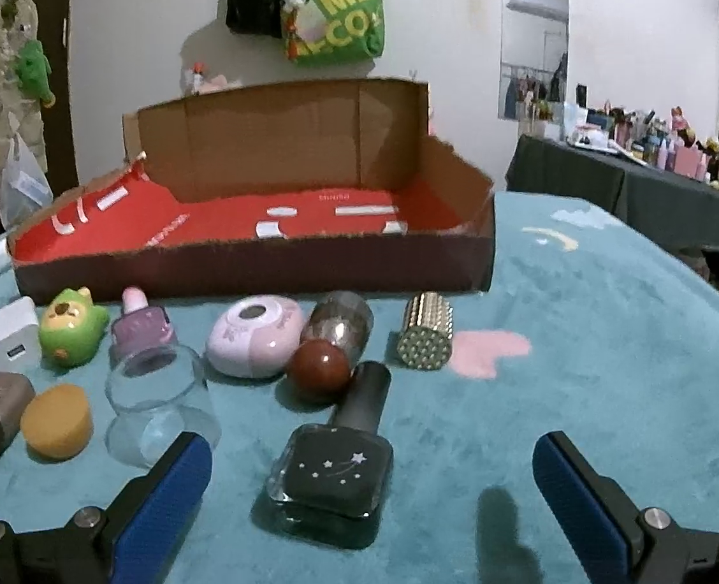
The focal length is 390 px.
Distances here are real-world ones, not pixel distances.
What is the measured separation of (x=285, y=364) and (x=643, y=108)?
1.875 m

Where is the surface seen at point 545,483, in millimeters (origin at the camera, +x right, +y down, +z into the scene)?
(52, 53, 91)

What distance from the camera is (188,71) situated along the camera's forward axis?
119.2cm

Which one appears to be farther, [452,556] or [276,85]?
[276,85]

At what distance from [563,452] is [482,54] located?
1500mm

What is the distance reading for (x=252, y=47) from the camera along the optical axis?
46.09 inches

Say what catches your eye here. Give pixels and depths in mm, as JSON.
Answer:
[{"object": "red ball", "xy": [319, 369], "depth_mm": 150}, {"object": "red floor", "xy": [268, 213], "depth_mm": 389}, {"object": "pink case", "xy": [255, 337], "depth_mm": 164}, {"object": "studded cylinder", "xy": [424, 331], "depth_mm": 169}, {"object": "cluttered dark table", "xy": [657, 181], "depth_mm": 752}, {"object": "black square bottle", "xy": [335, 465], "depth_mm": 106}]

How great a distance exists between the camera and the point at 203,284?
0.760ft

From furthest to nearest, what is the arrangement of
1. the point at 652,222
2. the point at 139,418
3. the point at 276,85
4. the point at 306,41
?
the point at 306,41, the point at 652,222, the point at 276,85, the point at 139,418

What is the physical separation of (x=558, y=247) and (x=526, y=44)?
1327mm

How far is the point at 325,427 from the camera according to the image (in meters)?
0.121

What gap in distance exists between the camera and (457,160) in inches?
10.88

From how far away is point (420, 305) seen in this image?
18.3 cm

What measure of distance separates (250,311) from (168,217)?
29.3cm

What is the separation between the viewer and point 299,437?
0.117 metres

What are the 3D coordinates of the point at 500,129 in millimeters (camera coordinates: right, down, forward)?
(530, -631, 1341)

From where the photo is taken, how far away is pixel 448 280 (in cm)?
23.6

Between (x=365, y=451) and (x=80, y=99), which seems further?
(x=80, y=99)
